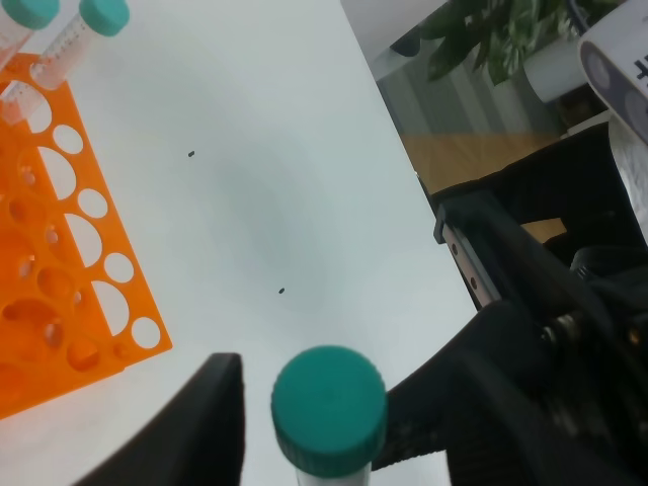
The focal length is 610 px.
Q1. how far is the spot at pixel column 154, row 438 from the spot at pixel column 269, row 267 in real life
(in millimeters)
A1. ~395 millimeters

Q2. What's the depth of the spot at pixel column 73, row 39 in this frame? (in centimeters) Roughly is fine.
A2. ~29 centimeters

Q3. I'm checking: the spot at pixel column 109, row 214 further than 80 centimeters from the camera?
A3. No

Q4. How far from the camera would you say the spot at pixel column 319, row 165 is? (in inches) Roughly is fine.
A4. ~23 inches

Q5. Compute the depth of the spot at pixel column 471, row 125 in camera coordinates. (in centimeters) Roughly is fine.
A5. ~312 centimeters

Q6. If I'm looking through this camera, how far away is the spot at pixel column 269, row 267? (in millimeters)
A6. ~483 millimeters

